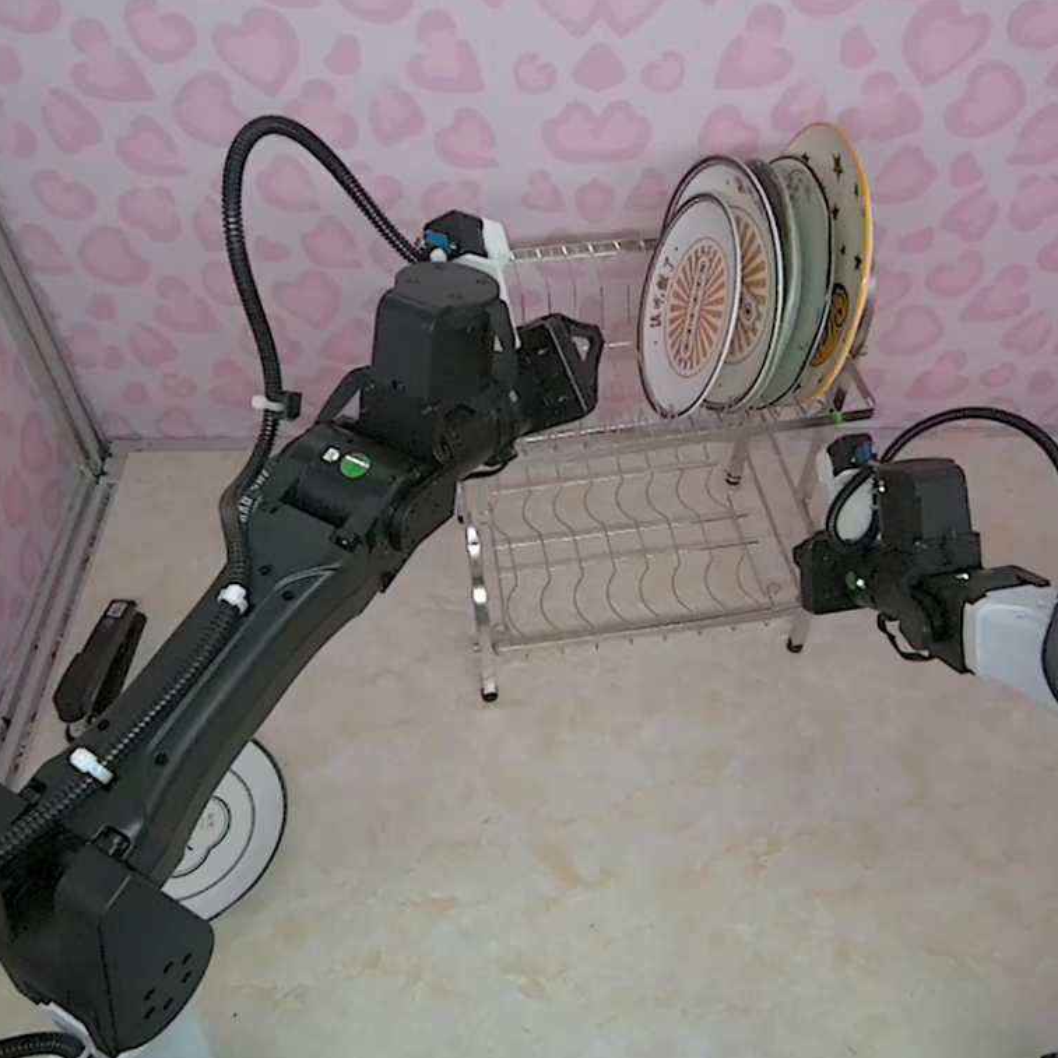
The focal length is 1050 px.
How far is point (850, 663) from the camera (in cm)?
104.8
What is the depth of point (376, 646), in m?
1.049
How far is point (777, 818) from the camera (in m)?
0.933
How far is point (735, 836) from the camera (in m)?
0.925
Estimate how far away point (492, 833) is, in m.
0.929
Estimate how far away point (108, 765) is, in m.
0.455
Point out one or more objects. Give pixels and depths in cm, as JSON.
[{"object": "black stapler", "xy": [81, 695], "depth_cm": 95.4}]
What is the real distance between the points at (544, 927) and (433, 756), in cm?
19.2
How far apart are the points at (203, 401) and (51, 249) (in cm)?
23.4
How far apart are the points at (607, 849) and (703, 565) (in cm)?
29.7
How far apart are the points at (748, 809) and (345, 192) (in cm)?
63.2
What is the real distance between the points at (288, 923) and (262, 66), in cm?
74.6
